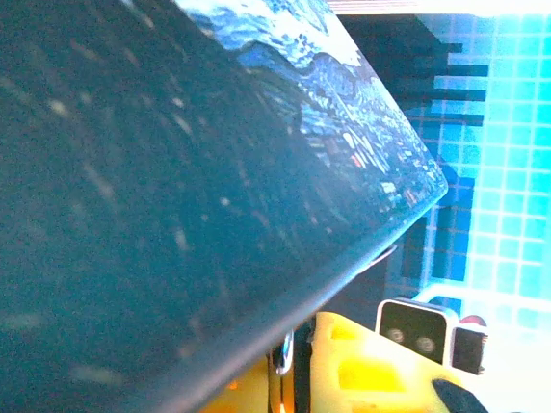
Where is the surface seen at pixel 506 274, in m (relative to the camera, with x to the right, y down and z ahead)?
(0.375, 0.111, 0.597)

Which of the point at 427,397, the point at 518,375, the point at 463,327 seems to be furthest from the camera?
the point at 518,375

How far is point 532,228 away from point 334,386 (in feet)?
2.185

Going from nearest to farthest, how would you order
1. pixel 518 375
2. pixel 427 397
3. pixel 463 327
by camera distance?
pixel 427 397
pixel 463 327
pixel 518 375

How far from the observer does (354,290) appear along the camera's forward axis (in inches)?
26.20

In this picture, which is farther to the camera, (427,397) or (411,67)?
(411,67)

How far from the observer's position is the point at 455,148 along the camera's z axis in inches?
24.74

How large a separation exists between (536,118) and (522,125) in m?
0.022

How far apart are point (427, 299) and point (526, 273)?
0.523 ft

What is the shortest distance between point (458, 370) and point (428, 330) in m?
0.028

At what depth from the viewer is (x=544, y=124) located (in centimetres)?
59.2

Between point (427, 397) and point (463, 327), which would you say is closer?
point (427, 397)

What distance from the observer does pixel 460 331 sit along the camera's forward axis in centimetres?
21.6

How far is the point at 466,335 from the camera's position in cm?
21.5

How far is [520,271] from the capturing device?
59.2 centimetres

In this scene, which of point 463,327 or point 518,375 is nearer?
point 463,327

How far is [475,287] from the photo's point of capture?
609mm

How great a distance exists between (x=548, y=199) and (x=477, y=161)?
123 mm

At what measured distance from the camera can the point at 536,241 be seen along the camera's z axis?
58.8cm

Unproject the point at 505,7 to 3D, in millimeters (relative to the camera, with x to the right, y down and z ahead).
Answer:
(383, -332, 602)

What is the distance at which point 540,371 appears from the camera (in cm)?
57.7

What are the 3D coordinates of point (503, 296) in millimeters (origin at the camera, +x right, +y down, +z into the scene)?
(369, 147, 597)

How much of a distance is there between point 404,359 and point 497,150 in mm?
654
